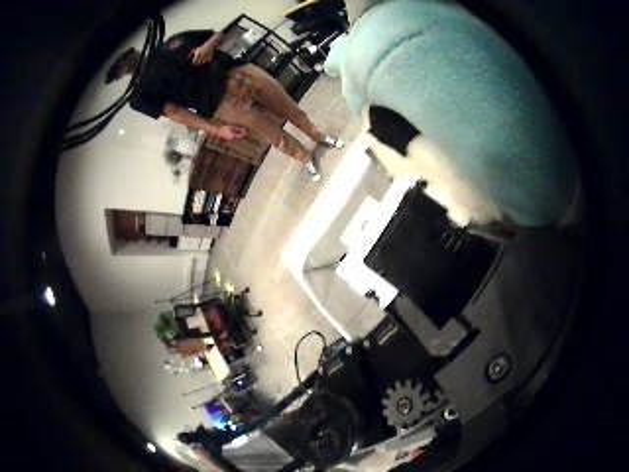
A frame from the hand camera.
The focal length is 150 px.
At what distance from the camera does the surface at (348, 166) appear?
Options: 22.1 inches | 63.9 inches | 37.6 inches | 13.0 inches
13.0 inches
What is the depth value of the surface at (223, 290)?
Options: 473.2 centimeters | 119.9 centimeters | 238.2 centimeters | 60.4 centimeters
238.2 centimeters
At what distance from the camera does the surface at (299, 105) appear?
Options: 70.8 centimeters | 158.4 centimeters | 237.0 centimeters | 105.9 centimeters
158.4 centimeters
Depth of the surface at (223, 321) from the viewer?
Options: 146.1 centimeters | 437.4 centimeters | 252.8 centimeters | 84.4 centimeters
146.1 centimeters
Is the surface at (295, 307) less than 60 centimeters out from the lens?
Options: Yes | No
No
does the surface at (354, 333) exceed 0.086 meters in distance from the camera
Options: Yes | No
Yes
